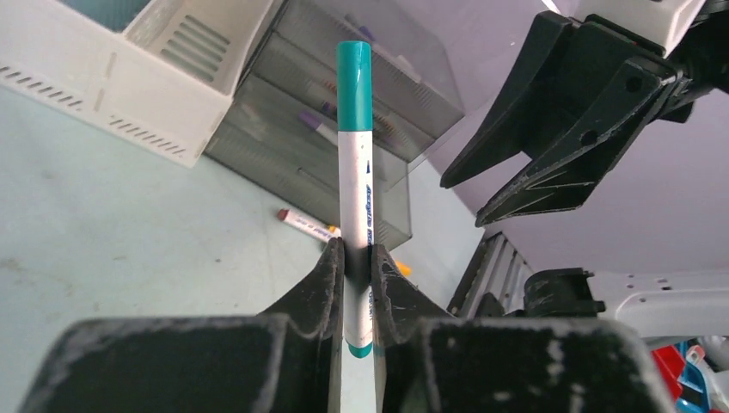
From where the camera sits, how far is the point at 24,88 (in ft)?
0.92

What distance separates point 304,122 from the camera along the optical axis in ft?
1.44

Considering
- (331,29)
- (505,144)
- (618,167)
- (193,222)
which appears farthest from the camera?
(618,167)

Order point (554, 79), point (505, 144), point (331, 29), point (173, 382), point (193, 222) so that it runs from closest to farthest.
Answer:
point (173, 382)
point (554, 79)
point (505, 144)
point (193, 222)
point (331, 29)

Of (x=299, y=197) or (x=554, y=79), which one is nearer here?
(x=554, y=79)

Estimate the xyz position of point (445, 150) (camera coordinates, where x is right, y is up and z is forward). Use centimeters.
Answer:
(15.8, 11.5, 73.9)

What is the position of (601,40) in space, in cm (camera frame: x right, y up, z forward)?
(13.2, 9.4, 20.6)

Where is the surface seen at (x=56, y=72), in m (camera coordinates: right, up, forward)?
(-0.231, 0.101, 0.273)

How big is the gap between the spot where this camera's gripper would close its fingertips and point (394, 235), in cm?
28.1

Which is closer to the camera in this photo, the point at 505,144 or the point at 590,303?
the point at 505,144

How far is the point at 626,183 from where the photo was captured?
2.028 ft

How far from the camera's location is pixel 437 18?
1.829 feet

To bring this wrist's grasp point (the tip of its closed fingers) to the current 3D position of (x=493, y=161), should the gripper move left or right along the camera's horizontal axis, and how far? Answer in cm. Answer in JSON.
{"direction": "right", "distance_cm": 9.3}

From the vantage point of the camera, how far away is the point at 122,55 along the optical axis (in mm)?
266

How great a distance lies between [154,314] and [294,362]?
0.27 metres

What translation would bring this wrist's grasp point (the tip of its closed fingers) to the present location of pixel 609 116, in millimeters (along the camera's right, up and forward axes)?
(132, 67, 48)

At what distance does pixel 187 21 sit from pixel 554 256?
723mm

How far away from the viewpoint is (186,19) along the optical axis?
46.0 cm

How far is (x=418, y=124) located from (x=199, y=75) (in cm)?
26.0

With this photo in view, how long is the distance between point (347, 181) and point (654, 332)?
394mm

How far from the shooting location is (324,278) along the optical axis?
0.10 m

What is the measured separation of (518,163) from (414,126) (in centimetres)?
31.7

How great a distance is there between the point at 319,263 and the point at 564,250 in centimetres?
70.8

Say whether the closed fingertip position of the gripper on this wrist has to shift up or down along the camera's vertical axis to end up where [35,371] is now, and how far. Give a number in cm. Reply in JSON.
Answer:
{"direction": "down", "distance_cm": 7.1}

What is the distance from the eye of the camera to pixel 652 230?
2.044 ft

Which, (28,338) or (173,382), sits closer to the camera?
(173,382)

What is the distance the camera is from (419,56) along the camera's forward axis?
0.53m
